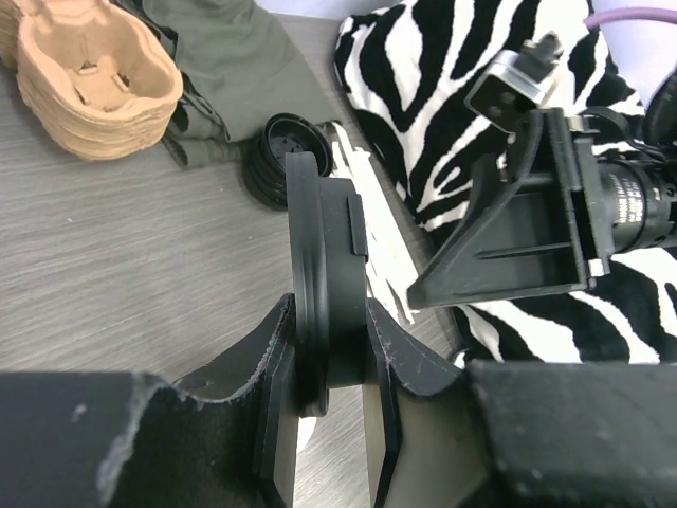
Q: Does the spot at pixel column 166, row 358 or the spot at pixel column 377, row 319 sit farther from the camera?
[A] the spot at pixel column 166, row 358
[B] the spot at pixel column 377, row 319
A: A
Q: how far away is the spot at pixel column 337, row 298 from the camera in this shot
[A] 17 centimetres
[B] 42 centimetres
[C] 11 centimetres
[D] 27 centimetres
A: C
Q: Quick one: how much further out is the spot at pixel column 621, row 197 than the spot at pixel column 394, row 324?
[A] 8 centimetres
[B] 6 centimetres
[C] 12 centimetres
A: C
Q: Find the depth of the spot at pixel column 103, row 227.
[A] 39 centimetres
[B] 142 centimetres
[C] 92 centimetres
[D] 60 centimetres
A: A
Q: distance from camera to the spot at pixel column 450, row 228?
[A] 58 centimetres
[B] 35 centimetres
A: A
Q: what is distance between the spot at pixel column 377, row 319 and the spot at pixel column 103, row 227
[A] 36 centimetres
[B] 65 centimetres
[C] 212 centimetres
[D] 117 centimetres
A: A
